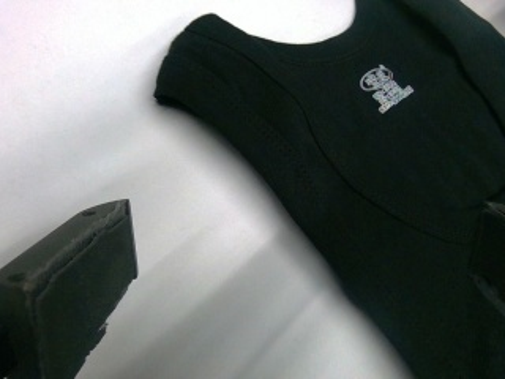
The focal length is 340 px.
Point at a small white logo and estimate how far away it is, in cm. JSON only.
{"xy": [385, 87], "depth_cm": 18.3}
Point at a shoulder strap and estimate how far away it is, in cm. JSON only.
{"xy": [191, 54], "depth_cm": 15.3}
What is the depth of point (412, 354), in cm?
13.1
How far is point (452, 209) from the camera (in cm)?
16.3
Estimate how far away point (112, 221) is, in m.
0.079
